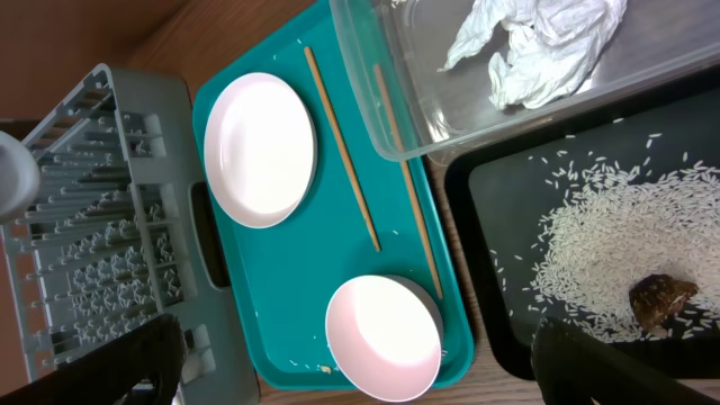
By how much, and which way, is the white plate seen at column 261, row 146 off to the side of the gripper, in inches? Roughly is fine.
Estimate: 5 inches left.
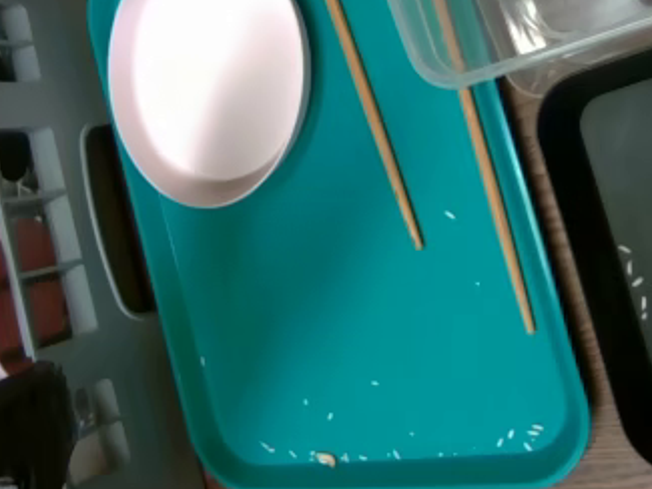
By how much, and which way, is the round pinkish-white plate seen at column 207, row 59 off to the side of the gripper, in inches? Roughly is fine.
Estimate: 5 inches left.
